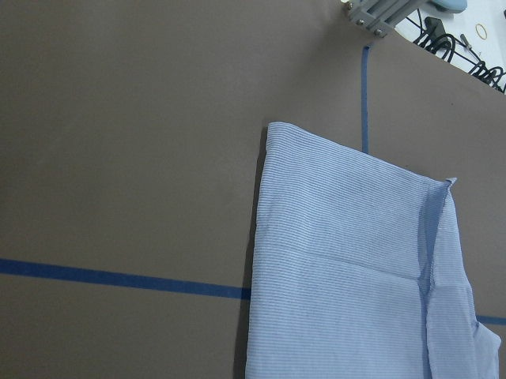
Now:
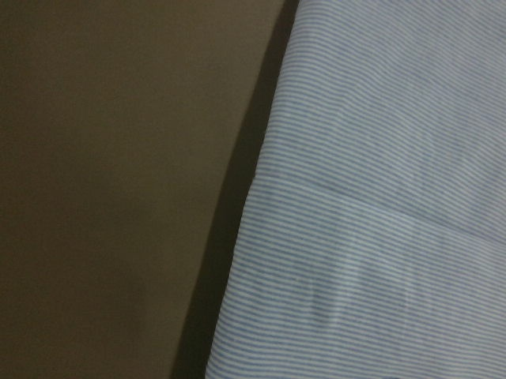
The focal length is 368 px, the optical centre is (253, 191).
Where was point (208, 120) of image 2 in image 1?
out of view
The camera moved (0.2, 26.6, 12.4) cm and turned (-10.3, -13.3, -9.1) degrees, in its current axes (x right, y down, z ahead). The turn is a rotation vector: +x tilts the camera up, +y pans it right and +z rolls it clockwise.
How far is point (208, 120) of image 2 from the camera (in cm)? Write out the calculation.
Match in image 1: out of view, so can't triangulate
Estimated depth: about 18.2 cm
